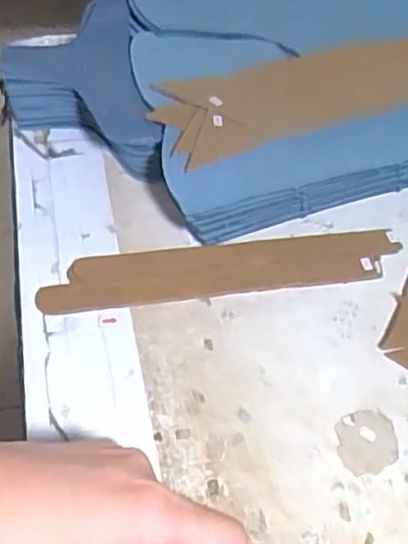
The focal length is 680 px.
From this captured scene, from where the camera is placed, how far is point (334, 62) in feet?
1.480

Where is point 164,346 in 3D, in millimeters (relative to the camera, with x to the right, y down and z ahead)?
(-21, 38, 360)

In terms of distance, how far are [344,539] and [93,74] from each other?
0.985ft

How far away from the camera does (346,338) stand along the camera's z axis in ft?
1.237

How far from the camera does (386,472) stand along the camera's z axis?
0.335m

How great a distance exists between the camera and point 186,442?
13.00 inches

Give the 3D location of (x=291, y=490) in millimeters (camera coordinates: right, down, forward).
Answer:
(41, 101, 324)

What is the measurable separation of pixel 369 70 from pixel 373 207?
3.69 inches

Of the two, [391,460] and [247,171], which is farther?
[247,171]

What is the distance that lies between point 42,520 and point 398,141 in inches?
12.07

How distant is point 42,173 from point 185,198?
10.1cm

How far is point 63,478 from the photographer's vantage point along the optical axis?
247mm

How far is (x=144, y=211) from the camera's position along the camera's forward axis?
1.368ft

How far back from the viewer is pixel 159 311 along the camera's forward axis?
1.224 ft

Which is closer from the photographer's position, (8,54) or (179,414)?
(179,414)

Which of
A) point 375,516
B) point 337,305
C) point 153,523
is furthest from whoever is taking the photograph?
point 337,305

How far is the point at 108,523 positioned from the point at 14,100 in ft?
0.929

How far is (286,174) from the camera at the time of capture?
15.68 inches

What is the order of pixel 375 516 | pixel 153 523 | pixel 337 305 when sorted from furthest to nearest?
pixel 337 305 > pixel 375 516 > pixel 153 523

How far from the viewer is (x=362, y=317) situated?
15.18 inches

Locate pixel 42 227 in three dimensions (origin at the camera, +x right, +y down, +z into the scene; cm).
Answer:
(-9.5, -2.6, 39.7)
